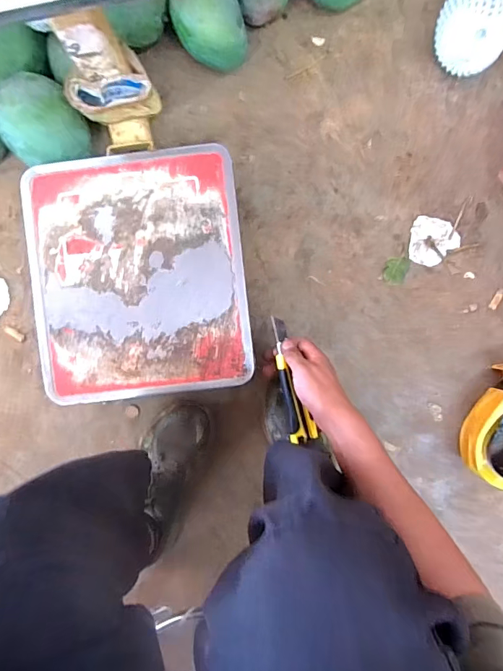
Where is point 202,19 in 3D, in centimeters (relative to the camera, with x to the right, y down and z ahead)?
(-6.7, -42.8, 57.0)

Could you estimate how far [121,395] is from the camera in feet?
1.850

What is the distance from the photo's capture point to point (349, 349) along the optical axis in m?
0.647

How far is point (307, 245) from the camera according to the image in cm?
65.8

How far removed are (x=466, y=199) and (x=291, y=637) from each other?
65.8 cm

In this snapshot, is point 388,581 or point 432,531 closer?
point 388,581

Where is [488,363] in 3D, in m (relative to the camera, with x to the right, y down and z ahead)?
(0.359, 0.044, 0.627)

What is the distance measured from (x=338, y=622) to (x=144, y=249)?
49.5 centimetres

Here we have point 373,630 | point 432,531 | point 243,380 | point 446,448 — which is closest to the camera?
point 373,630

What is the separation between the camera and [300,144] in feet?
2.142

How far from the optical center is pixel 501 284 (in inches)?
25.06

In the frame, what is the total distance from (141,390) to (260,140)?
0.426 meters

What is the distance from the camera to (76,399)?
556 millimetres

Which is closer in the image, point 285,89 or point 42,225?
point 42,225

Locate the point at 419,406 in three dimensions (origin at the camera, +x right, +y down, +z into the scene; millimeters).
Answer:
(261, 111, 637)

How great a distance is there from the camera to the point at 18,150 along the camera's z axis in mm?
584

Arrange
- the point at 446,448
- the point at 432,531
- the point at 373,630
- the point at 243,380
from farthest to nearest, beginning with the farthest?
the point at 446,448, the point at 243,380, the point at 432,531, the point at 373,630

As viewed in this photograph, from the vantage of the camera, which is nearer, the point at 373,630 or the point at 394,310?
the point at 373,630

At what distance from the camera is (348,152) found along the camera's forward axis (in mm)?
654

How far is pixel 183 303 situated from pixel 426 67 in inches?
20.54

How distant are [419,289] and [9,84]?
65.2 cm

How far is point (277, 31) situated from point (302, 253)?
34.1 centimetres

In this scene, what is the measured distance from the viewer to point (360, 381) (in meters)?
0.643
